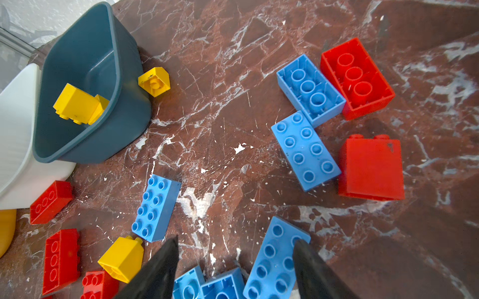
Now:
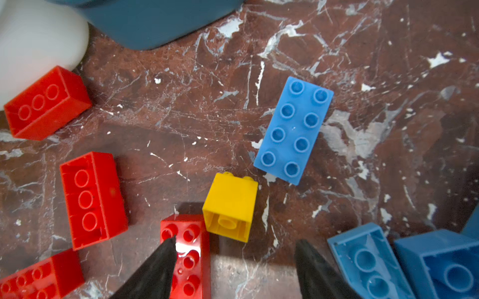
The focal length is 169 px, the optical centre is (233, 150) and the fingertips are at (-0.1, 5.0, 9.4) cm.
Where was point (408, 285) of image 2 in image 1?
out of view
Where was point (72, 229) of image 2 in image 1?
[44, 280]
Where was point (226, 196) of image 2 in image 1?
[113, 253]
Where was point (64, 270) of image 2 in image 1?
out of view
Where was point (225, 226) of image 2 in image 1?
[118, 273]
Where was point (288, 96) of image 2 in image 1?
[150, 186]
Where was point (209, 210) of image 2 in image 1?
[102, 263]
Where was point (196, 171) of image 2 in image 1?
[117, 235]
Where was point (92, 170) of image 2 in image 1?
[59, 241]
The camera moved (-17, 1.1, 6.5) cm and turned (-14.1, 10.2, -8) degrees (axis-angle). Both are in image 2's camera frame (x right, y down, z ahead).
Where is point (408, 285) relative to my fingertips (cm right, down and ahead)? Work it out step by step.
Match in image 1: out of view, so can't triangulate
Estimated depth ~ 10.5 cm
Right of the camera ~ 11.0 cm
Down from the camera ~ 7.8 cm
Offset = (right, down, depth) - fingertips = (11.0, 7.8, 10.5) - (-0.1, 5.0, 9.4) = (11.1, 2.8, 1.1) cm
Between the fingers? no
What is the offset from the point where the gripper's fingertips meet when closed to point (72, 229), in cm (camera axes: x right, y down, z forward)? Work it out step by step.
Match in image 1: (44, 280)
Lens distortion: small
Corrected for the turn = (44, 280) rotated by (14.1, -10.2, 8) degrees = (-20, 216)
Shift in x = -20 - 72 = -92 px
Pixels from centre = -20 - 233 = -253 px
Depth = (focal length * move right - pixels from centre * move ahead) / shift = (169 * (-17) - (-253) * 6.5) / (-92) = (-2873 - (-1644.5)) / (-92) = -1228.5 / (-92) = 13.4 cm
Right of the camera ~ -12.7 cm
Down from the camera ~ 5.9 cm
Offset = (right, down, depth) - fingertips = (-12.7, 5.9, 13.4) - (-0.1, 5.0, 9.4) = (-12.6, 0.9, 4.0) cm
Between the fingers? no
